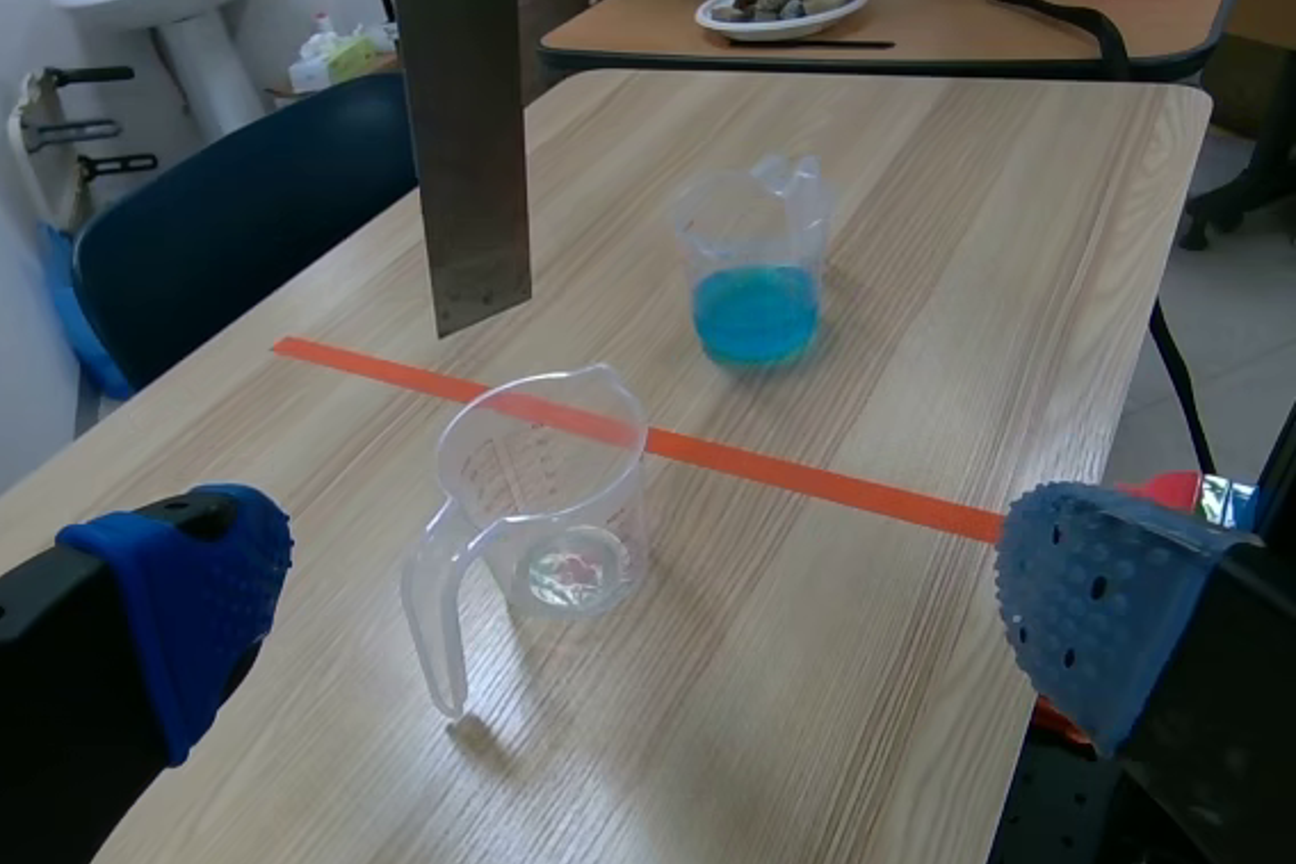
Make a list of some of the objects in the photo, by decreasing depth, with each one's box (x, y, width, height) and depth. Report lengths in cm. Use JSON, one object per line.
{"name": "dark blue chair", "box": [73, 73, 345, 317], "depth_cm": 73.1}
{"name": "clear plastic measuring cup", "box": [673, 155, 160, 210], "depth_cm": 56.3}
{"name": "clear plastic measuring cup", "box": [402, 362, 246, 356], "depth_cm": 44.6}
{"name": "orange tape strip", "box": [274, 337, 730, 206], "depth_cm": 43.4}

